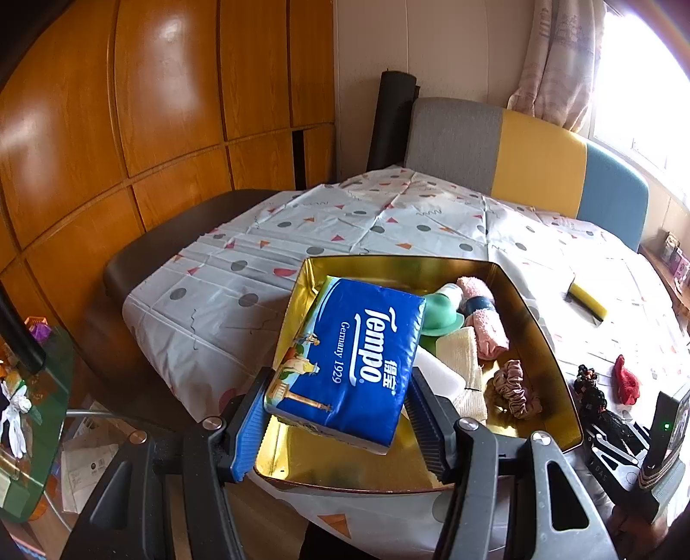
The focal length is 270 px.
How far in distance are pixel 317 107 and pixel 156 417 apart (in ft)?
5.042

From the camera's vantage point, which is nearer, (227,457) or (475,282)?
(227,457)

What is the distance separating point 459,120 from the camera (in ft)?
2.592

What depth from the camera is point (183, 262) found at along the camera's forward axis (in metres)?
0.450

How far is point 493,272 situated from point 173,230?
2.395 ft

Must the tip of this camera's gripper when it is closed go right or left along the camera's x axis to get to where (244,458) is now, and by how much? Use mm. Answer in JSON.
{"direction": "left", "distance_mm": 29}

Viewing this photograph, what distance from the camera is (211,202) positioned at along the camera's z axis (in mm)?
735

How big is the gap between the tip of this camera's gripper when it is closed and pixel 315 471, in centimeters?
12.6

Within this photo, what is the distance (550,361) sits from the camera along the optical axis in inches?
8.09

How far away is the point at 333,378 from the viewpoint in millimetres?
96

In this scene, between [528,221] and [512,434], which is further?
[528,221]

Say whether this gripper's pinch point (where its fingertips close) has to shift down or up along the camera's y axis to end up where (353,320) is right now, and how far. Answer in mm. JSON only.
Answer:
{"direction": "up", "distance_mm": 27}

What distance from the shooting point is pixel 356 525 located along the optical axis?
0.162 m

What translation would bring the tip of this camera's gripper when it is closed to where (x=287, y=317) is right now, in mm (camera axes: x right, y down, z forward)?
(-53, -18, 136)

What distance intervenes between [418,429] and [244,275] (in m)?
0.384

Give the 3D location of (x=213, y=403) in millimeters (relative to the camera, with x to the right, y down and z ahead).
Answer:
(-133, 109, 244)

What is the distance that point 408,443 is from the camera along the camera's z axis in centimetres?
20.7

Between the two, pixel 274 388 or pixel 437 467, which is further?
pixel 274 388

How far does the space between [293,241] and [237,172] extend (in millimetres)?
624

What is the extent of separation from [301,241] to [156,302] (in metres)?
0.286

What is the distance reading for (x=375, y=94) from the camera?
3.537ft

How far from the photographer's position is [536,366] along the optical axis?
0.229 metres

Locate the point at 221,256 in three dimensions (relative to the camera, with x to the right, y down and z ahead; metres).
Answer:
(-0.220, -0.084, 0.458)

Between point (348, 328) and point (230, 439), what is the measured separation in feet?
0.207

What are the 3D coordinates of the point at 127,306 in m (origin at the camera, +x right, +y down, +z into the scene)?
(-0.389, 0.009, 0.373)

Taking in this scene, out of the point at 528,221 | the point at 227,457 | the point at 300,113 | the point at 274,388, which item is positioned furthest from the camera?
the point at 300,113

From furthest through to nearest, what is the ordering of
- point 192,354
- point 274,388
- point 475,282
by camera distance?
point 475,282
point 192,354
point 274,388
